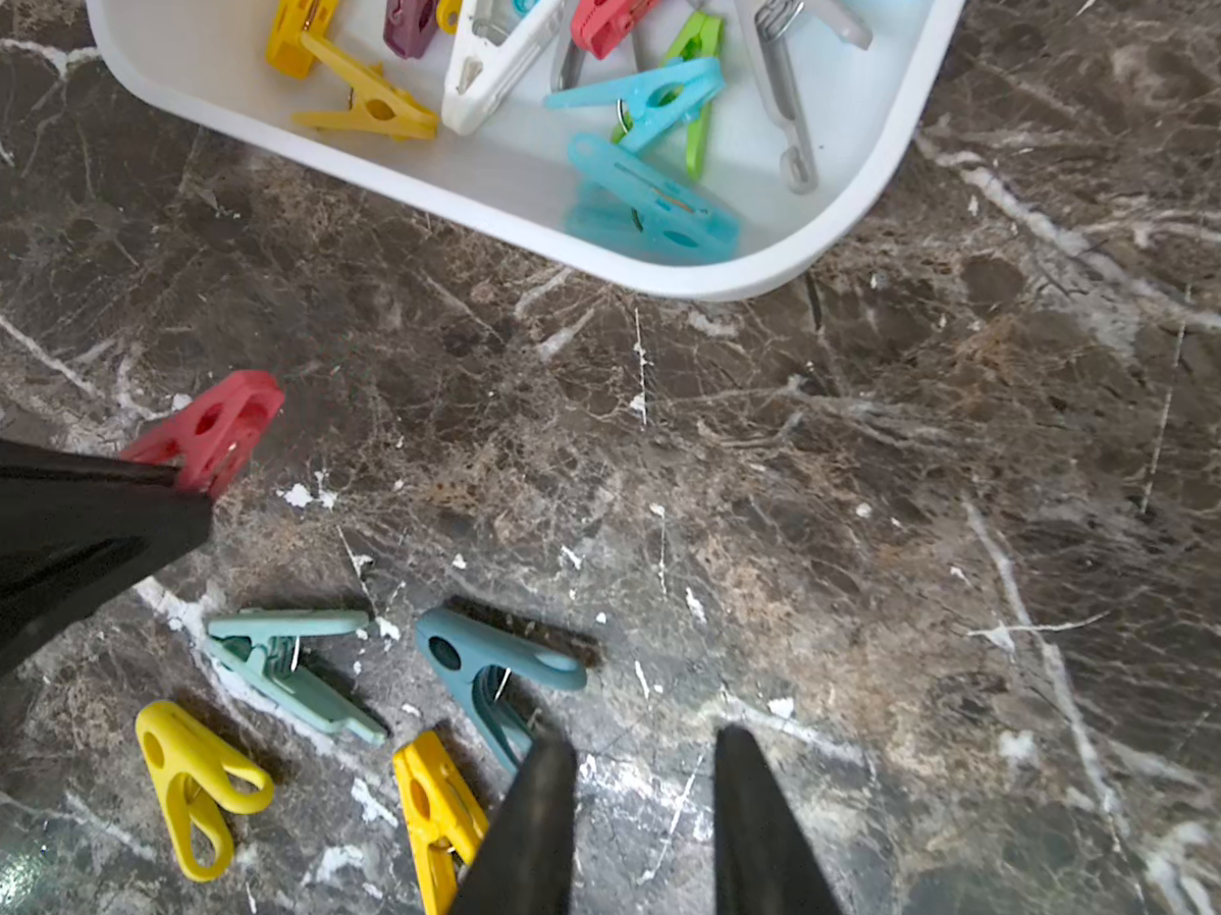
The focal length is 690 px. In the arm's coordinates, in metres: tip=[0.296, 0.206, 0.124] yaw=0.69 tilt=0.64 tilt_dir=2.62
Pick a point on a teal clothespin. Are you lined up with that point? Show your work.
Teal clothespin: pixel (492, 662)
Spot straight below the gripper: (741, 616)
Gap right in the picture: about -0.072 m
Gap up in the picture: about -0.013 m
Picture right, in the arm's axes = (cos(yaw), sin(yaw)) = (cos(0.69), sin(0.69)) = (0.771, 0.637)
Picture up, in the arm's axes = (-sin(yaw), cos(yaw)) = (-0.637, 0.771)
Move = gap right * picture right + gap up * picture up = -0.072 * (0.771, 0.637) + (-0.013) * (-0.637, 0.771) = (-0.047, -0.056) m
Target = tip + move = (0.296, 0.206) + (-0.047, -0.056) = (0.249, 0.150) m
Distance to move = sqrt((-0.047)^2 + (-0.056)^2) = 0.073 m
Lined up (within 0.02 m)? 0.073 >= 0.02, so no
